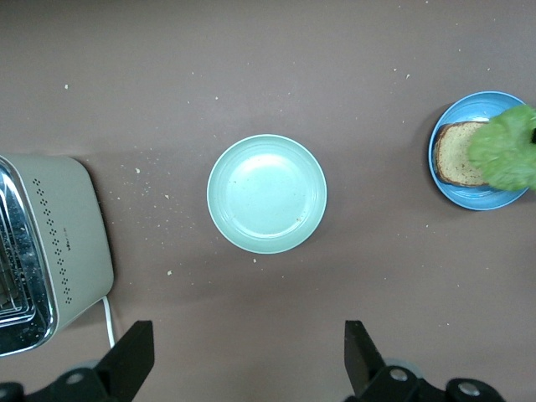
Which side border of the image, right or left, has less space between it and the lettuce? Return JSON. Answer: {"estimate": "right"}
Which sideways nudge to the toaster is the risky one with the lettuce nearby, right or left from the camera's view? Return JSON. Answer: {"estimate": "right"}
